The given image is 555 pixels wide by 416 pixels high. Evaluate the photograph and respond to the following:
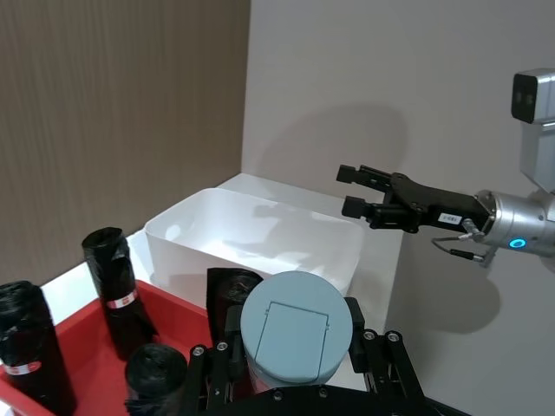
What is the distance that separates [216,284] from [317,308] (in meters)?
0.179

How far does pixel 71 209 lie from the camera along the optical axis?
0.535 m

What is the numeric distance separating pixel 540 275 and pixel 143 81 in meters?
1.012

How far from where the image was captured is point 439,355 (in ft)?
3.376

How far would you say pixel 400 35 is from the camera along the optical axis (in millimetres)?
763

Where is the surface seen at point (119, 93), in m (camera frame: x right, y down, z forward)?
(-0.265, -0.184, 0.563)

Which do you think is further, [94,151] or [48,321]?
[94,151]

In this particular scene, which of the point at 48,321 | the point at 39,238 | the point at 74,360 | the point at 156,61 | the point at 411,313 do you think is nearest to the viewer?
the point at 48,321

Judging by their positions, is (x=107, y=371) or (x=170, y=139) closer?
(x=107, y=371)

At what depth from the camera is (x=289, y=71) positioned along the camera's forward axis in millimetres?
879

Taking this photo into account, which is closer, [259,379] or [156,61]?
[259,379]

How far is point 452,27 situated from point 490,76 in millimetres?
135

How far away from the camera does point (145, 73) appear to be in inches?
23.71

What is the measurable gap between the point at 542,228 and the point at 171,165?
64.5 centimetres

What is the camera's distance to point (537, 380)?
3.113 feet

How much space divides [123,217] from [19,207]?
0.196m

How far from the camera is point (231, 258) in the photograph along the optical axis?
2.077ft

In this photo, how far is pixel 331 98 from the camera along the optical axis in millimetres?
862

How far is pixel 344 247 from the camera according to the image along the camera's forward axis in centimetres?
58.1

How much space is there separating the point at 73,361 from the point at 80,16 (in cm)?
44.9

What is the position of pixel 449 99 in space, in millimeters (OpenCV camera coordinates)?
(388, -239, 773)

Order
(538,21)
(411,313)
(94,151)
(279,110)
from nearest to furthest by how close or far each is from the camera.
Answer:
(94,151) < (538,21) < (279,110) < (411,313)

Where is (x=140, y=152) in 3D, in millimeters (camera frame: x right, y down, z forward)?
(-262, -97, 640)
